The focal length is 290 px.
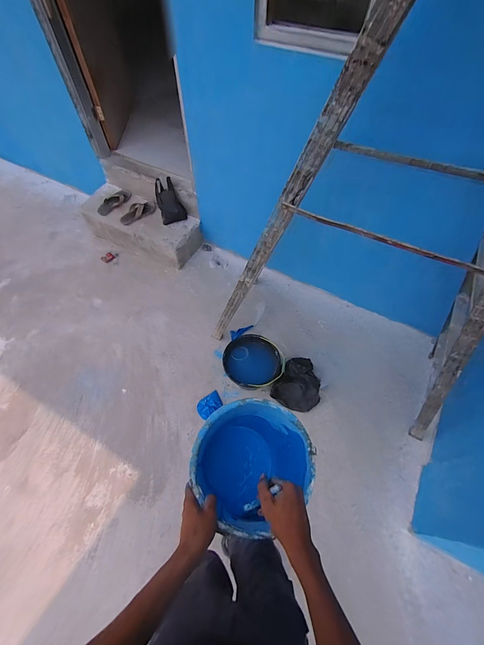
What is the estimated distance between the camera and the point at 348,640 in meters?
0.377

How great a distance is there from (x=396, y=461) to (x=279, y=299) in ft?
3.405

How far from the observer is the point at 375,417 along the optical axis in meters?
1.470

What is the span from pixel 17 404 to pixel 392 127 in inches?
81.84

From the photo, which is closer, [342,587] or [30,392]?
[342,587]

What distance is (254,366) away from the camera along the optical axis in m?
1.420

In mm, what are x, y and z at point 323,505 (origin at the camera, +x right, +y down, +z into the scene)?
(358, 806, 1274)

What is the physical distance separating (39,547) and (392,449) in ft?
5.280

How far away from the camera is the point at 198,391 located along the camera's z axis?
1534 millimetres

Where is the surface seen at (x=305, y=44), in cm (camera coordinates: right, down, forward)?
(23.1, -100.3, 104.3)

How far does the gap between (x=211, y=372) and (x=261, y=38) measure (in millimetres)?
1420

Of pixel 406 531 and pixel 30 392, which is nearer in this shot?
pixel 406 531

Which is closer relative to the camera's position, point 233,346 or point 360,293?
point 233,346

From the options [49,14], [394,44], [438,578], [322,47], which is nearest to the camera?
[394,44]

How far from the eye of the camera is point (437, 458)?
1257mm

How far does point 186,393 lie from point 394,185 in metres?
1.384

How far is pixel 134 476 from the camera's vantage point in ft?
4.363

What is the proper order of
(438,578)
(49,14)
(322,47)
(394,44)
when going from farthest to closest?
(49,14)
(438,578)
(322,47)
(394,44)

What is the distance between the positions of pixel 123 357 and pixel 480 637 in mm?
1919

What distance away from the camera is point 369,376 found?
156.8cm

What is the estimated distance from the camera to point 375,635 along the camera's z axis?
3.551 ft

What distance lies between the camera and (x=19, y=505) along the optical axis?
127.7cm

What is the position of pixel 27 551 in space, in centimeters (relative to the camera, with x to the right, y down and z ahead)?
(-89.0, 94.7, 119.8)
